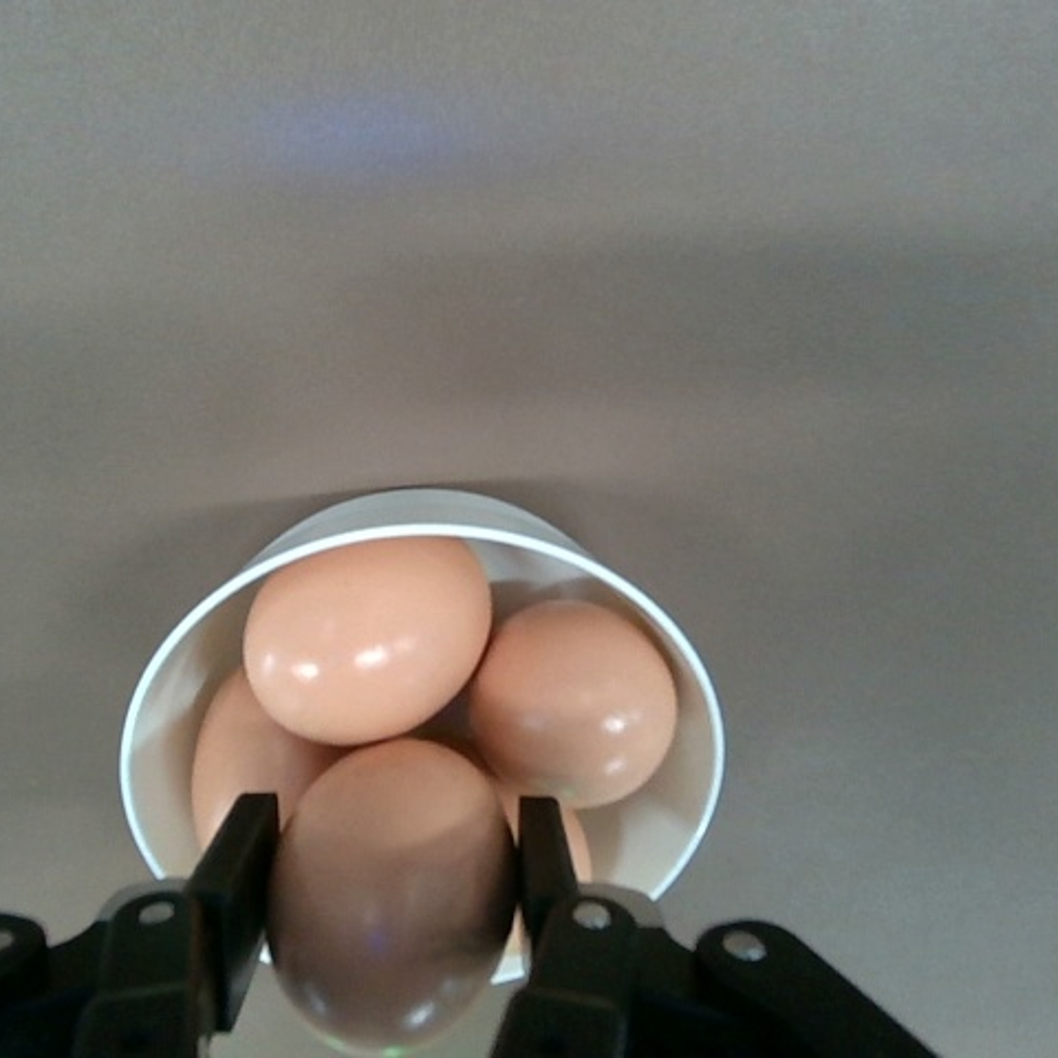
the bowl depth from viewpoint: 18.7 centimeters.
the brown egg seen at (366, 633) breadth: 4.8 centimeters.
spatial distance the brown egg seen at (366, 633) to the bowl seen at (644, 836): 8.3 centimeters.
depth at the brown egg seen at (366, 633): 15.3 centimeters.
